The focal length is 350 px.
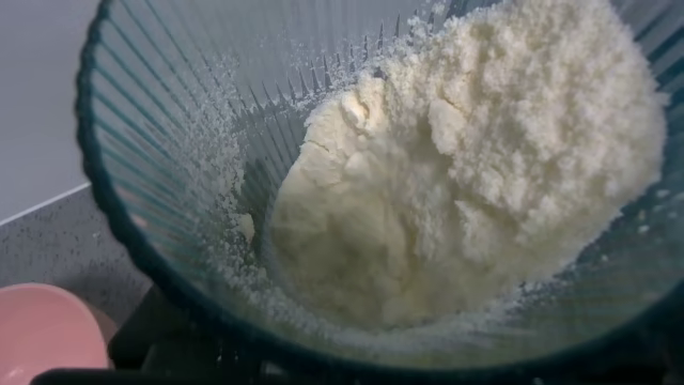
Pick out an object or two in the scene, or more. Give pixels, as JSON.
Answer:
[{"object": "cup", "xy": [160, 214]}]

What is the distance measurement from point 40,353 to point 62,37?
211 mm

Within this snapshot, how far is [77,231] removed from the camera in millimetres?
310

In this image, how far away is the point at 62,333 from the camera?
0.215 meters

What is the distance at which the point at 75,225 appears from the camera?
314mm

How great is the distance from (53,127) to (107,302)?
149 millimetres

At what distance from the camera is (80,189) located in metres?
0.334

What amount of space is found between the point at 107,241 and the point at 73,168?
7.9cm

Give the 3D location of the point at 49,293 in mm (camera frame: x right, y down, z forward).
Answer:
(-167, 60, 199)

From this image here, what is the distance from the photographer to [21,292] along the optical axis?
202 mm

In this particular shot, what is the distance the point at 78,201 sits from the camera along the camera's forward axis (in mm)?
328

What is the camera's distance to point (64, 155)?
0.302 meters

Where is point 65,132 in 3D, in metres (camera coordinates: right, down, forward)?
(-0.226, -0.050, 0.287)

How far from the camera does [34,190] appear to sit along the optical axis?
12.46 inches
